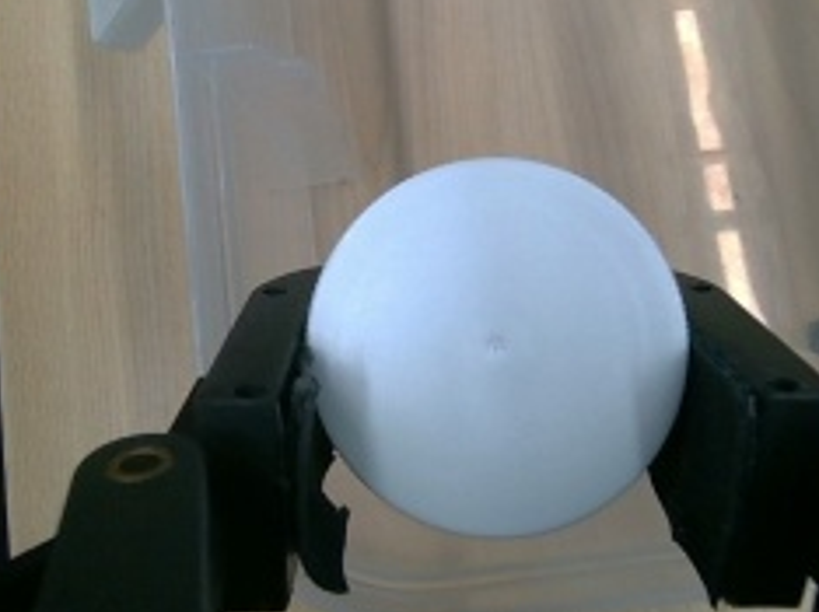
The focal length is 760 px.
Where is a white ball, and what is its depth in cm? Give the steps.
Location: (498, 368)
Edge pixels: (309, 347), (687, 347)
Apparent span = 687 - 309 = 378 px
Physical span ≈ 4.2 cm
Depth = focal length × physical span / apparent span = 760 × 4.2 / 378 = 8.4 cm
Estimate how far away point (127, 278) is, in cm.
23.2
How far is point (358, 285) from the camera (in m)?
0.09
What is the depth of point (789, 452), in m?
0.07
